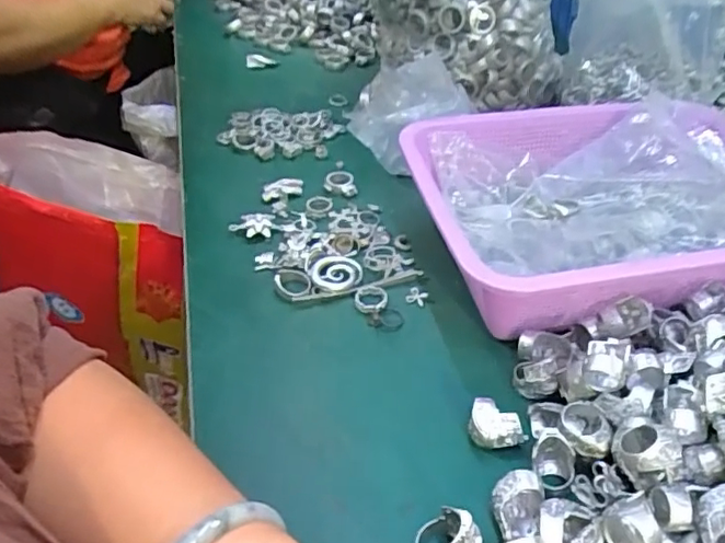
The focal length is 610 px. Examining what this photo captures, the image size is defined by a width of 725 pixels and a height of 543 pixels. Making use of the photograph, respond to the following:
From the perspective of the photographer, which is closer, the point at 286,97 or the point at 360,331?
the point at 360,331

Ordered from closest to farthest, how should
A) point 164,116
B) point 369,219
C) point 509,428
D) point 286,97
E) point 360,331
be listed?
point 509,428 < point 360,331 < point 369,219 < point 286,97 < point 164,116

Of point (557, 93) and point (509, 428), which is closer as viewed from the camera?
point (509, 428)

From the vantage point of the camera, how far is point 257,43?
0.841 meters

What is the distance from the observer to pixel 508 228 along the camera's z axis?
1.543ft

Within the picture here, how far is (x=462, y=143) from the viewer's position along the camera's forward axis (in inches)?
19.90

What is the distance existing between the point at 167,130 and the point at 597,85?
0.664 m

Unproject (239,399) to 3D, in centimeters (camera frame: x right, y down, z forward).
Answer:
(-7.7, 8.1, 39.7)

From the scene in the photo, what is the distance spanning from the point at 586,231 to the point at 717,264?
0.097 meters

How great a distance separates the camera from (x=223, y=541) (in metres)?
0.235

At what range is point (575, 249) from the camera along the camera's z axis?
0.426 meters

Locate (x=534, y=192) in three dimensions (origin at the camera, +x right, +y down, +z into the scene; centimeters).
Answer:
(14.5, -6.7, 50.4)

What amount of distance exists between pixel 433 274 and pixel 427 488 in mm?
185

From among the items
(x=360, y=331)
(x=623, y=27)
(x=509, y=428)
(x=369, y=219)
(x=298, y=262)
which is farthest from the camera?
(x=623, y=27)

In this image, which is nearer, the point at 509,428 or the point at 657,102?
the point at 509,428

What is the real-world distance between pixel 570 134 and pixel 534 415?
0.919 ft

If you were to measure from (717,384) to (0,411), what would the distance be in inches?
12.48

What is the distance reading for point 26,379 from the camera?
0.882 feet

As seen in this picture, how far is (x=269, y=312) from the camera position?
1.498 feet

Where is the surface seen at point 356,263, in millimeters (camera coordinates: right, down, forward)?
(-4, -6, 487)

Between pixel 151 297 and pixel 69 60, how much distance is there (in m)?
0.424

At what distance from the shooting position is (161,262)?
0.696 metres

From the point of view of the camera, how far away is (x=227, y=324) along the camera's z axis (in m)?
0.449
